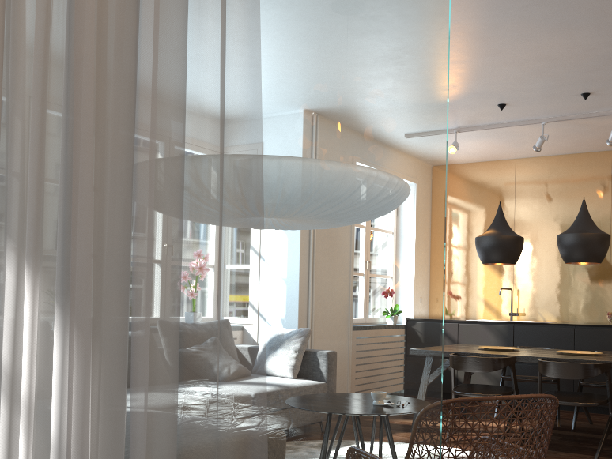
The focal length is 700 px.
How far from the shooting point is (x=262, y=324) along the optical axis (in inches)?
42.3

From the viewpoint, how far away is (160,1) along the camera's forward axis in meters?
0.98

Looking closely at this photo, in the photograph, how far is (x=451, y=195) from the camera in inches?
338

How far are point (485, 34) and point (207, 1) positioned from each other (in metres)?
3.80

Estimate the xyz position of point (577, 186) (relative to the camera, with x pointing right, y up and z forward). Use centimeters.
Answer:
(304, 48, 774)

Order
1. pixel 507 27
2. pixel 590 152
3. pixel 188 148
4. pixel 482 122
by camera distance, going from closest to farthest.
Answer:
pixel 188 148, pixel 507 27, pixel 482 122, pixel 590 152

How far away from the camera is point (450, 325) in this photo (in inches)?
302

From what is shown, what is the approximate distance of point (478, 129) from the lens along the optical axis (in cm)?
677

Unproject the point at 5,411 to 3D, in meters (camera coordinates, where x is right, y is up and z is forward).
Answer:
(-0.35, -0.21, 0.81)

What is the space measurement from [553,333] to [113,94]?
6.86m

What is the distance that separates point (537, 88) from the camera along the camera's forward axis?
5.59 metres

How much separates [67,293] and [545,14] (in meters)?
3.96

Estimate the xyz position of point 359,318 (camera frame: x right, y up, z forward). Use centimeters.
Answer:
(15, -25, 194)

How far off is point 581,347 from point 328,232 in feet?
18.6

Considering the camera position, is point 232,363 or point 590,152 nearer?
point 232,363

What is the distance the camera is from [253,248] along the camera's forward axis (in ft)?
3.68

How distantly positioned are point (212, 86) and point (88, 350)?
447 mm

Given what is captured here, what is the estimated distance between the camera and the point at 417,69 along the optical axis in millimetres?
1918

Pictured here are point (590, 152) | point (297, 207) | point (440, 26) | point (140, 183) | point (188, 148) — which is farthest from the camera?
point (590, 152)

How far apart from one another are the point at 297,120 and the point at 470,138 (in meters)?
5.49

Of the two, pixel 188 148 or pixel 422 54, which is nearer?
pixel 188 148

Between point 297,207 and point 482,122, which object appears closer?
point 297,207

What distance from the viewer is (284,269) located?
2101mm
